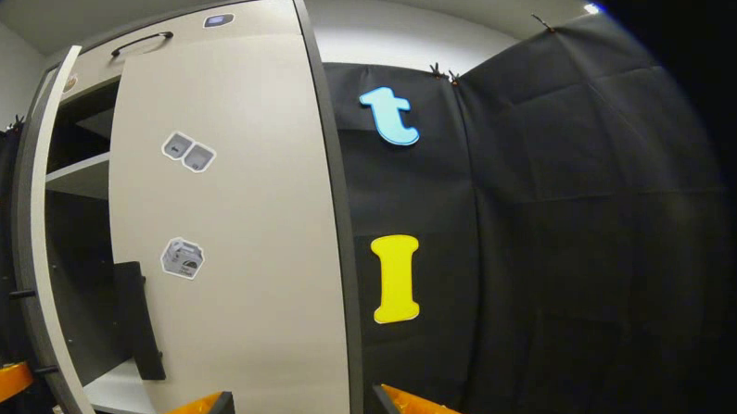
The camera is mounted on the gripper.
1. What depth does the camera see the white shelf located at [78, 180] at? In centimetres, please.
About 33.0 cm.
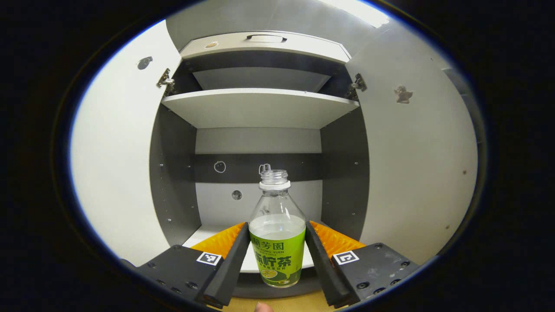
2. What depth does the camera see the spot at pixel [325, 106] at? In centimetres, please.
About 32.8 cm.
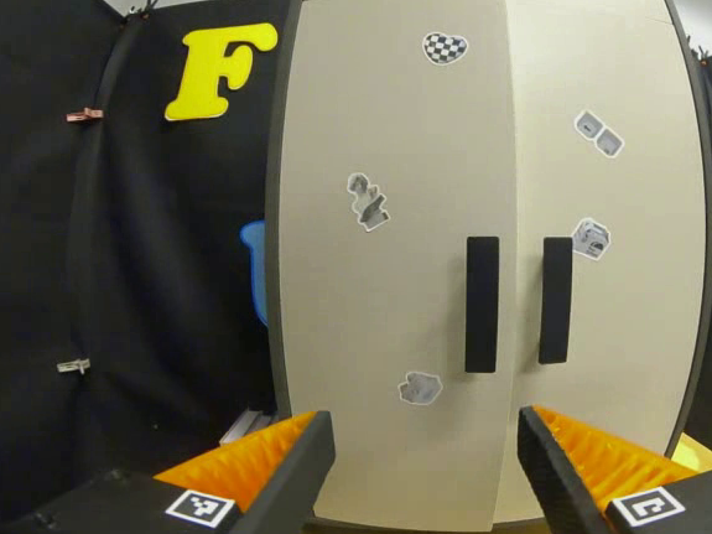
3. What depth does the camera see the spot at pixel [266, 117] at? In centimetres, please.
About 96.2 cm.
